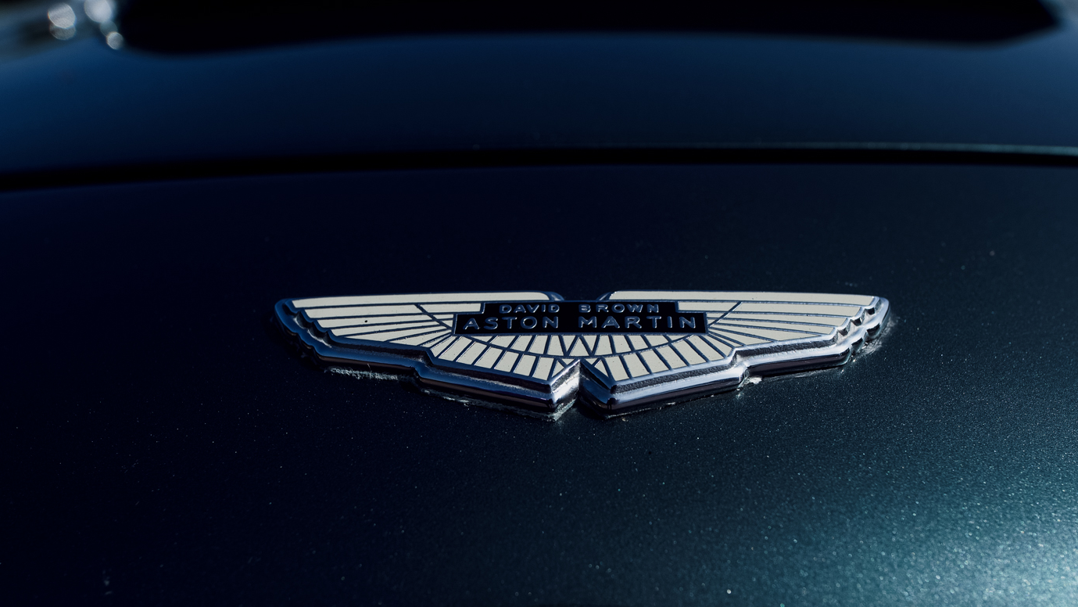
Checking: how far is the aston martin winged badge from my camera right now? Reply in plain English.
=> Estimated at 8.8 inches.
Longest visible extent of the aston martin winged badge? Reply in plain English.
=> My estimate is 4.9 inches.
